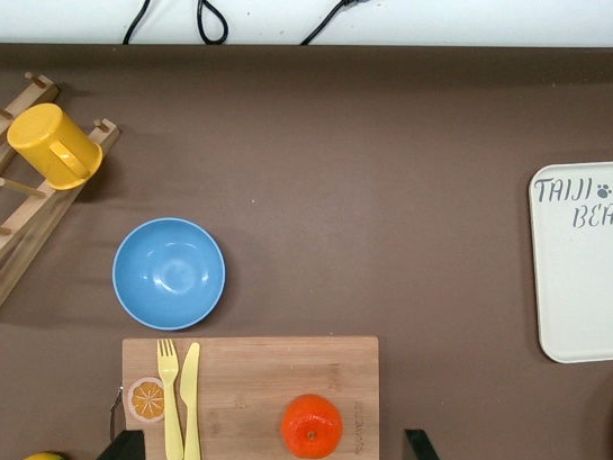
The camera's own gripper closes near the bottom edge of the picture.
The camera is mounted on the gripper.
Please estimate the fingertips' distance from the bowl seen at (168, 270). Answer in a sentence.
From the end effector fingertips to the bowl seen at (168, 270) it is 0.426 metres.

